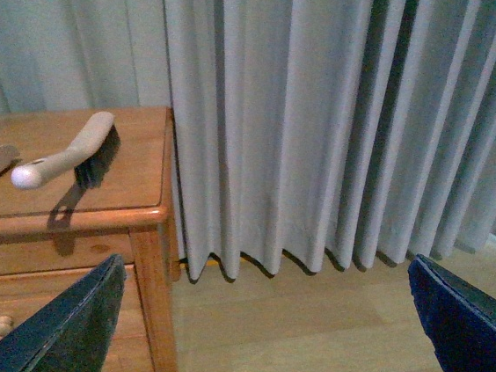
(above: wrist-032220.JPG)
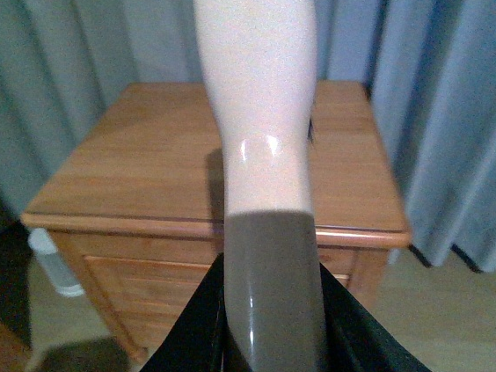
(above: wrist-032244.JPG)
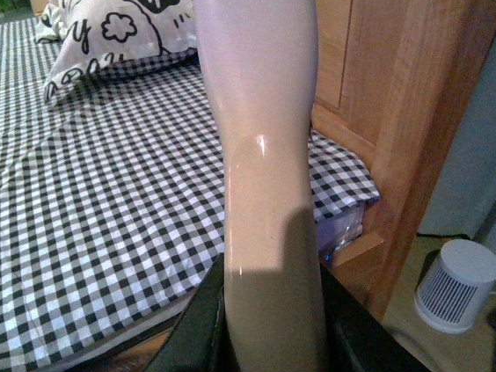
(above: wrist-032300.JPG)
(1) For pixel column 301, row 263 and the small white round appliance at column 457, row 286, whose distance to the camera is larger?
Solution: the small white round appliance at column 457, row 286
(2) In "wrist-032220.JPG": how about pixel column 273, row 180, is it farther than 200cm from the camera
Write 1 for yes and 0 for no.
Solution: 0
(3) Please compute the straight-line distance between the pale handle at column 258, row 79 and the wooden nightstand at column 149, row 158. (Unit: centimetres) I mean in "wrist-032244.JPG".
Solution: approximately 46.4cm
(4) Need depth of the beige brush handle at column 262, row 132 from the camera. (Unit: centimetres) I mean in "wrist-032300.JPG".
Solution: approximately 9.1cm
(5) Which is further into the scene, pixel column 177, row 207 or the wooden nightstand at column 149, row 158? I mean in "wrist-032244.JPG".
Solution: the wooden nightstand at column 149, row 158
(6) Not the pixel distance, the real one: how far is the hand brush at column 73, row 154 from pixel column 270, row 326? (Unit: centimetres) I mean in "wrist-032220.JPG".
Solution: approximately 66.0cm
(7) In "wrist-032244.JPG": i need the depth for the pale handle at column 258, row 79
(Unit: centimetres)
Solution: approximately 9.5cm
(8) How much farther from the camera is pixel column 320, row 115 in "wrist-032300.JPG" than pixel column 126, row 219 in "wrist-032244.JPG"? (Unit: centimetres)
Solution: 13.5cm
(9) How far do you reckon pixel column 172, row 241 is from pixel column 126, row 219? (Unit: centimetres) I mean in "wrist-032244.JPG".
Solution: approximately 6.4cm
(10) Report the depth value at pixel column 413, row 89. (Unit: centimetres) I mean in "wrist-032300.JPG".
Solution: approximately 39.2cm
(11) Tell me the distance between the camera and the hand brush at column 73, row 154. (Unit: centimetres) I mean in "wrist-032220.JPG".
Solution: approximately 41.4cm
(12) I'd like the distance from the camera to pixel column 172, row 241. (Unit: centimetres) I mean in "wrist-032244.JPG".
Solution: approximately 44.0cm
